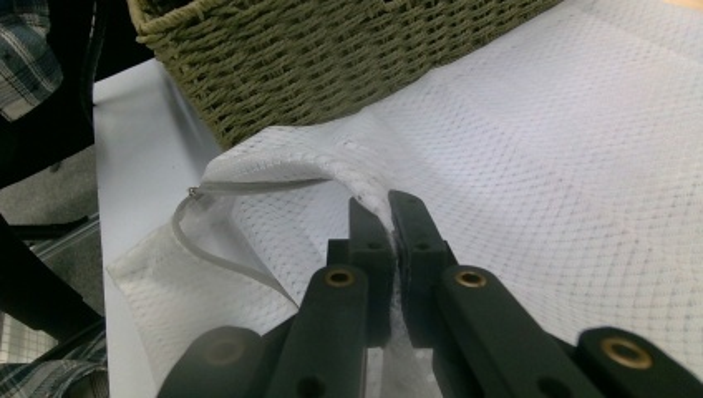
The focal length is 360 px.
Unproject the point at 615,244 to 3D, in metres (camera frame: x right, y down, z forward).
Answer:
(0.141, 0.025, 0.189)

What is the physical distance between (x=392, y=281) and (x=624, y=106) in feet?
0.82

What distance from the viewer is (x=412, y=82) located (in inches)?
11.99

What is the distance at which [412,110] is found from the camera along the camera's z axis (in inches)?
11.18

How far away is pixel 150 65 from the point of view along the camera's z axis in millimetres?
421

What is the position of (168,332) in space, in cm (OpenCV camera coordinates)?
(-10.9, 8.0, 21.4)

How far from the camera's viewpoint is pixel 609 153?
22.3 cm

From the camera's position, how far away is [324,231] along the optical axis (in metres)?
0.23

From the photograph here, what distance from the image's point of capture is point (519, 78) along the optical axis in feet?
0.92

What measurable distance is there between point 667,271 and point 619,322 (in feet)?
0.12

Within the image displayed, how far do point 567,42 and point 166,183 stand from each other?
1.143 ft

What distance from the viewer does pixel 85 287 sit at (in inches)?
44.22

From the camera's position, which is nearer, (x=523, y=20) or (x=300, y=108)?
(x=300, y=108)

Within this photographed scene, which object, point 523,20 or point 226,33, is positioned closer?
point 226,33

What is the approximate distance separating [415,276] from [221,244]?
191 millimetres

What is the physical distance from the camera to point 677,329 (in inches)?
6.38

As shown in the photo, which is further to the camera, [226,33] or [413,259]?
[226,33]

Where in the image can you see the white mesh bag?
(581,166)
